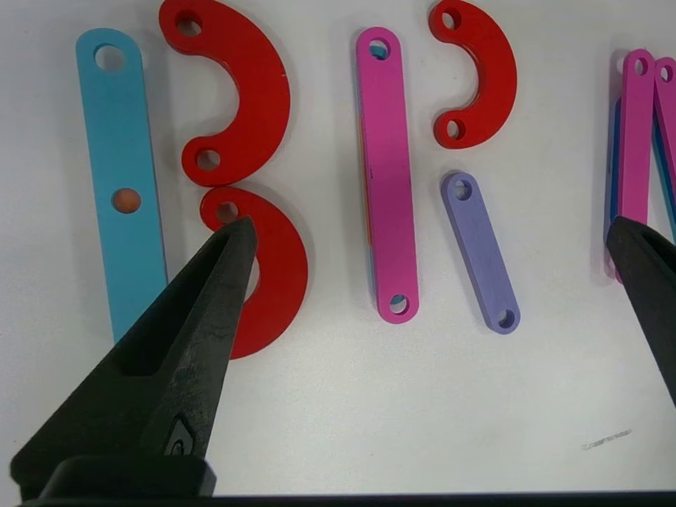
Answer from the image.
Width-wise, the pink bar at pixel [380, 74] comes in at 2.1 cm.
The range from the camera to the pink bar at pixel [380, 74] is 19.9 cm.
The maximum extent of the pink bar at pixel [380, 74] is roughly 13.2 cm.
